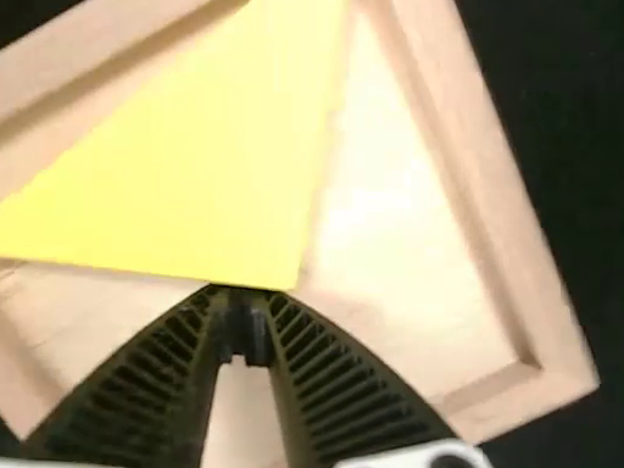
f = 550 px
From the lens, the yellow triangle at (202, 179) is about 11.6 cm away.
From the yellow triangle at (202, 179) to the tray at (446, 143) it is 5.2 cm.
The distance between the camera and the tray at (446, 143) comes out to 11.7 cm.
Pixel (332, 93) lies at roughly 11.4 cm from the camera.
